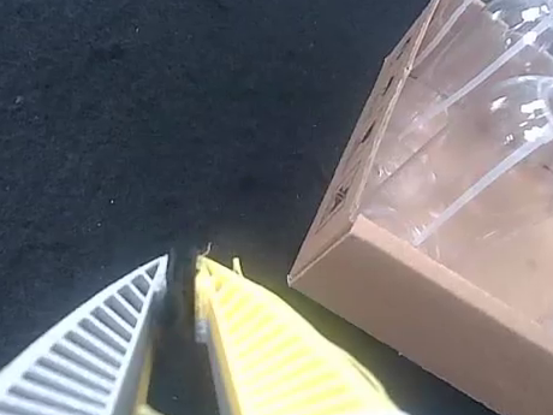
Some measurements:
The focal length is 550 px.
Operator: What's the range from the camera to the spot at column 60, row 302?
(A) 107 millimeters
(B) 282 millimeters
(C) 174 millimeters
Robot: (C) 174 millimeters
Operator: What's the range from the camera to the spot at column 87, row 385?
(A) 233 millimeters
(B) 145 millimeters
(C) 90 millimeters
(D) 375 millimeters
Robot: (C) 90 millimeters
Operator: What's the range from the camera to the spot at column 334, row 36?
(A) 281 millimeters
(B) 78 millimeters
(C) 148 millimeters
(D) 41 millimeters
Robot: (A) 281 millimeters
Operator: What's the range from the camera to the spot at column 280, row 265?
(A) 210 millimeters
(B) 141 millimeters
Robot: (A) 210 millimeters
